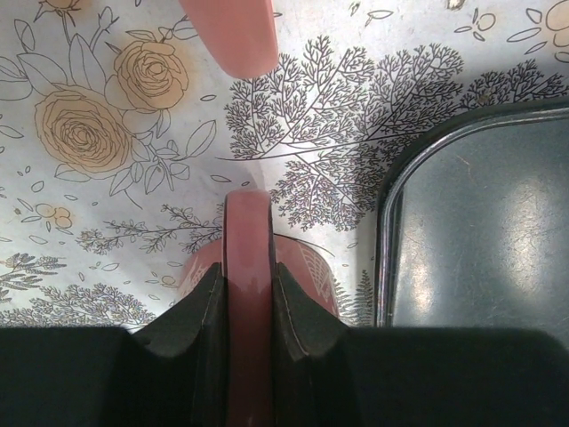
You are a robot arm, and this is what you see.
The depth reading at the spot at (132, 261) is 201mm.
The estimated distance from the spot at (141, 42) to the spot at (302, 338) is 115mm.
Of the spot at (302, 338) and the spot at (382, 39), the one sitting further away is the spot at (382, 39).
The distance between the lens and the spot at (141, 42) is 131mm.
